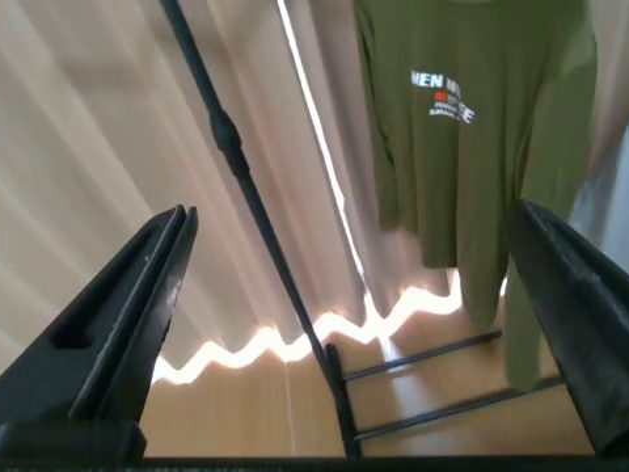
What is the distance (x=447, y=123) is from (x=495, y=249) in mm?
208

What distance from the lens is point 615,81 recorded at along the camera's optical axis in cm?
84.0

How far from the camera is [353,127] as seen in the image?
0.861m

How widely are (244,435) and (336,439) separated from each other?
0.264m

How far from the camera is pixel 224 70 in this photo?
0.745 meters

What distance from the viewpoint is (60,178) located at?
33.63 inches

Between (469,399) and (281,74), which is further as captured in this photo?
(469,399)

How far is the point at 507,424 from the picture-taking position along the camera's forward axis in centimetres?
98.9

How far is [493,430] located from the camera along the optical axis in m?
0.988

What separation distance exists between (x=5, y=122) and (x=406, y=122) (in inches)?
27.92

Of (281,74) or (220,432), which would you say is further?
(220,432)

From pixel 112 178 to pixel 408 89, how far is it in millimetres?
610

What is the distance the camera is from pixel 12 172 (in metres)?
0.829

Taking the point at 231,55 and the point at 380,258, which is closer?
the point at 231,55

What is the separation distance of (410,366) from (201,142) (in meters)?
0.779

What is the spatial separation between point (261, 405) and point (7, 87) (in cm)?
96.5

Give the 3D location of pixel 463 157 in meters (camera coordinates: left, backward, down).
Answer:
(-0.216, -0.619, -0.114)

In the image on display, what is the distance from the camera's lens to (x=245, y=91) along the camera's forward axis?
0.765 meters

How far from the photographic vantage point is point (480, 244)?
662 mm

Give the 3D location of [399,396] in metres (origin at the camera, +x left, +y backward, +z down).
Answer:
(-0.216, -1.090, 0.414)

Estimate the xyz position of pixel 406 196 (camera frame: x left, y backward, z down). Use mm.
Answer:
(-171, -794, -75)
